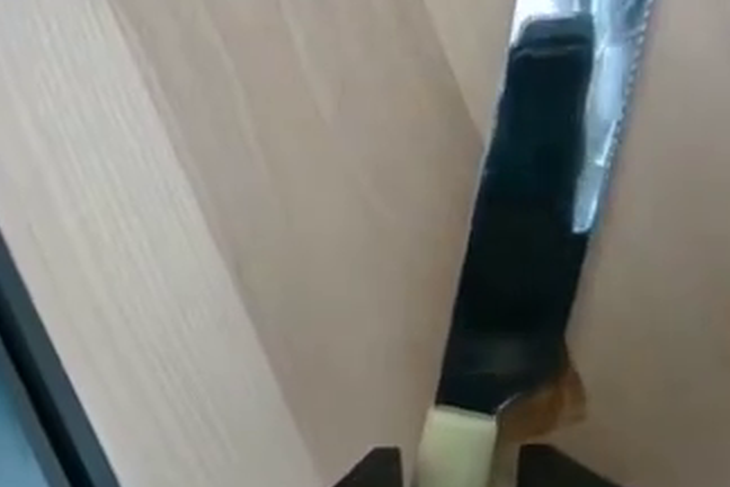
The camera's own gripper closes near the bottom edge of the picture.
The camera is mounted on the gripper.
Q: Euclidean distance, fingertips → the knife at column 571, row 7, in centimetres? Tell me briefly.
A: About 6.4 cm straight-line.
